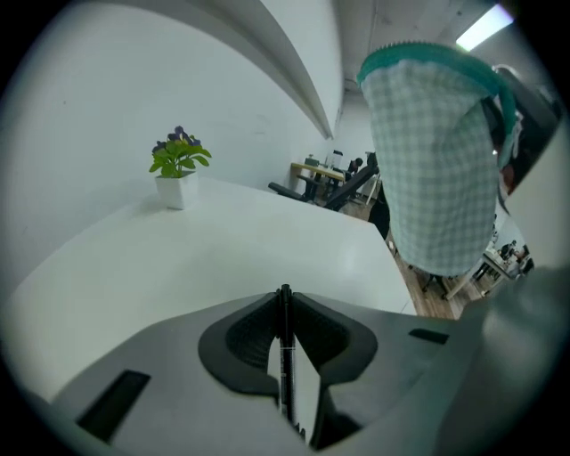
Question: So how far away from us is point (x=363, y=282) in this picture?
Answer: roughly 7.2 in

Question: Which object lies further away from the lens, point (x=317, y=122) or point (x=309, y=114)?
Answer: point (x=317, y=122)

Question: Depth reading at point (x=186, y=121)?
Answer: roughly 13.2 in

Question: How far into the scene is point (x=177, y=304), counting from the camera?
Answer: roughly 4.3 in

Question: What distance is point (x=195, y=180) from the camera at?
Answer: roughly 9.8 in

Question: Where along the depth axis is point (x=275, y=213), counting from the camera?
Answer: roughly 11.9 in

